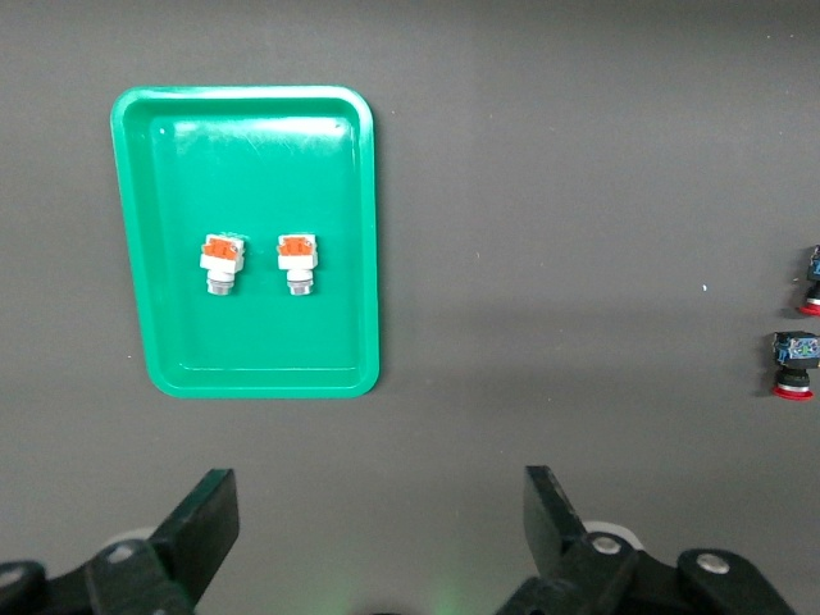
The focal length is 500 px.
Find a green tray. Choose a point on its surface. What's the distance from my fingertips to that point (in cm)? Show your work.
Where the fingertips would meet: at (382, 500), depth ≈ 16.4 cm
Green tray: at (258, 165), depth ≈ 53.2 cm
Ahead = object depth − fingertip depth = 53.2 − 16.4 = 36.8 cm
Right of the fingertips ≈ -15.7 cm
Down from the fingertips ≈ -22.0 cm
Total distance = √(ahead² + right² + down²) = √(36.8² + (-15.7)² + (-22.0)²) = 45.7 cm
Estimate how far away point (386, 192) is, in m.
0.540
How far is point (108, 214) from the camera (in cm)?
54.7
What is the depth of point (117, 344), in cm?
58.4
